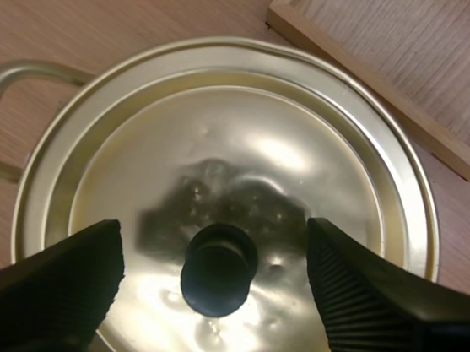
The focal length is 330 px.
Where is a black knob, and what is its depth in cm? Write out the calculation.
Position in the image: (221, 260)
Endpoints: (185, 259), (250, 281)
Apparent size = √((250 − 185)² + (281 − 259)²) = 69 px
Physical size ≈ 2.1 cm
Depth = focal length × physical size / apparent size = 330 × 2.1 / 69 = 10.0 cm
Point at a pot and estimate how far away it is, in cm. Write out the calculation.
Position in the image: (245, 133)
Endpoints: (18, 198), (431, 192)
Apparent size = √((431 − 18)² + (198 − 192)²) = 413 px
Physical size ≈ 16.3 cm
Depth = focal length × physical size / apparent size = 330 × 16.3 / 413 = 13.0 cm
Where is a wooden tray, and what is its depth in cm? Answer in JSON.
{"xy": [416, 19], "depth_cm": 19.0}
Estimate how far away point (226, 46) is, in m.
0.125
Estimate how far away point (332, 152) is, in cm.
13.3
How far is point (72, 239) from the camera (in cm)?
9.3
